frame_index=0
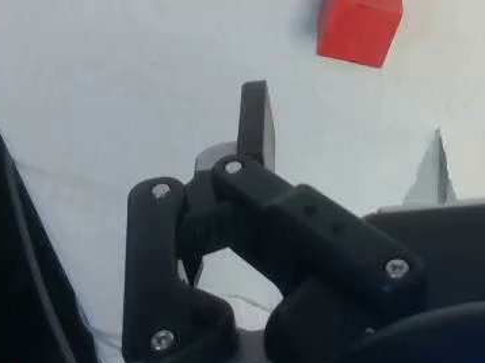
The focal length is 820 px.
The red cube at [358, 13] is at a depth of fifty-five centimetres.
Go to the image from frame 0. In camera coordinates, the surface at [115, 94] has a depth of sixty-nine centimetres.
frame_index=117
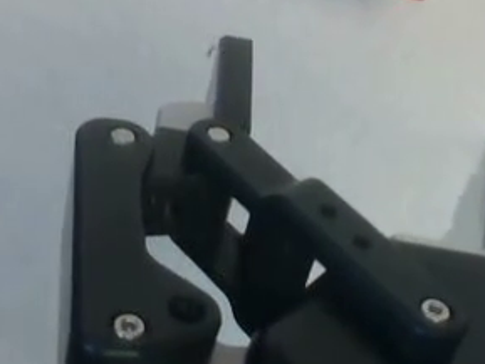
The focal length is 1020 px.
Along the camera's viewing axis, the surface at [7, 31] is fifty-three centimetres out.
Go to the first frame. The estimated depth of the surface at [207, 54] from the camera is sixty-five centimetres.
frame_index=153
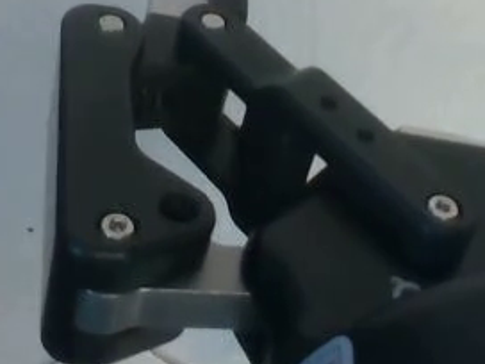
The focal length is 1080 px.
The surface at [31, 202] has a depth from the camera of fifty-six centimetres.
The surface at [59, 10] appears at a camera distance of forty-eight centimetres.
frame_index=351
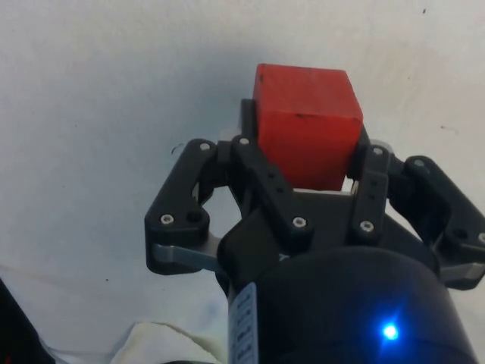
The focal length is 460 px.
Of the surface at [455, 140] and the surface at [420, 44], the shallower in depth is the surface at [420, 44].
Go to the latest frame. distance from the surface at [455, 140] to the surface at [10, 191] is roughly forty centimetres
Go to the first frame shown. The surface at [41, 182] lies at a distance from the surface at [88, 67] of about fifteen centimetres.
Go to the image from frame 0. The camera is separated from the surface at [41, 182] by seventy-seven centimetres.
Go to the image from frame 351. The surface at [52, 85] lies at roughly thirty-six centimetres from the camera.
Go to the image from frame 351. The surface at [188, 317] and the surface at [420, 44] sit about forty-one centimetres from each other.
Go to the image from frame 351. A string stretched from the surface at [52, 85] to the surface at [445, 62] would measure thirty centimetres.
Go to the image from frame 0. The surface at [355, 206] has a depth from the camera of seventy-six centimetres.
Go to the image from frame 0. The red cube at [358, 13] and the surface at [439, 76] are twelve centimetres apart.
